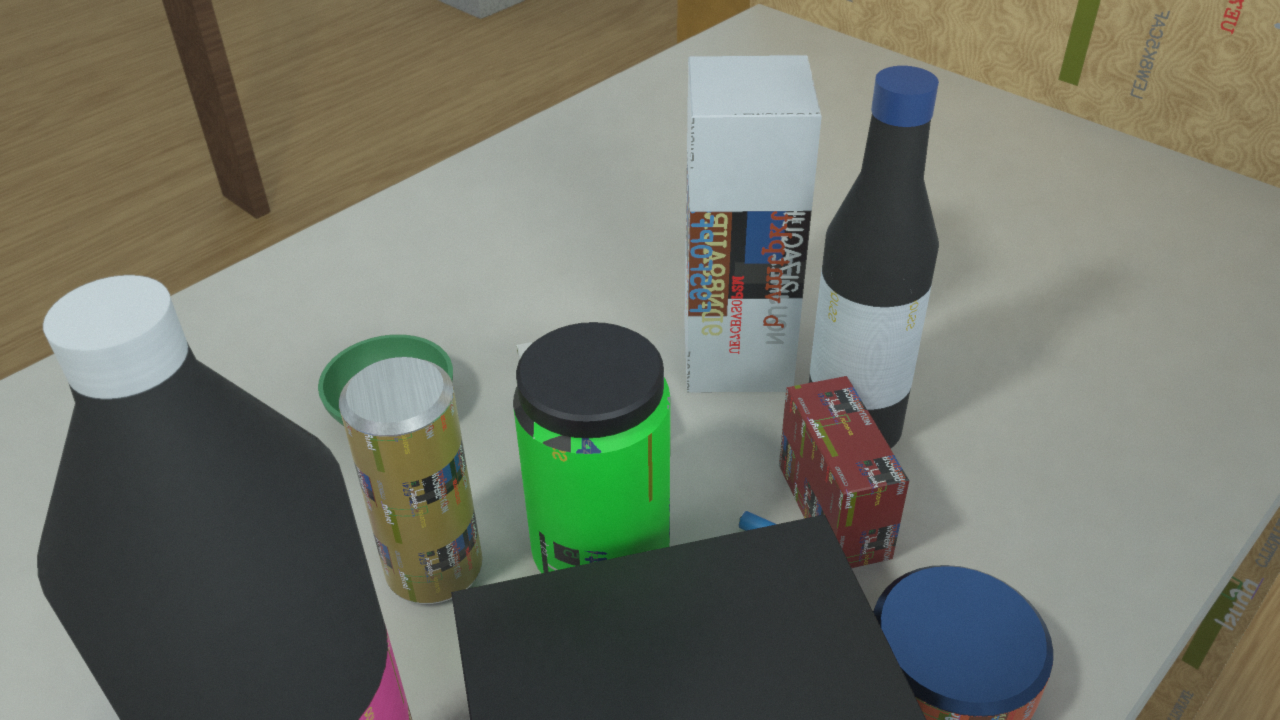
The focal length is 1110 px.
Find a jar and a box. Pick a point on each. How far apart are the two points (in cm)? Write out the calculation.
Jar: pixel (593, 444), depth ≈ 50.9 cm
Box: pixel (747, 218), depth ≈ 61.8 cm
Gap in the image plane ≈ 14.4 cm
Depth gap = 61.8 − 50.9 = 10.9 cm
Total distance = √(gap in the image plane² + depth gap²) = √(14.4² + 10.9²) = 18.1 cm
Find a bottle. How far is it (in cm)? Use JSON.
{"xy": [201, 534], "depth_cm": 29.3}
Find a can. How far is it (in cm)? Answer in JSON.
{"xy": [966, 643], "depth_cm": 52.2}
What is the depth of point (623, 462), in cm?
51.8
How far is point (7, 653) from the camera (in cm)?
56.8
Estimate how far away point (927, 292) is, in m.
0.596
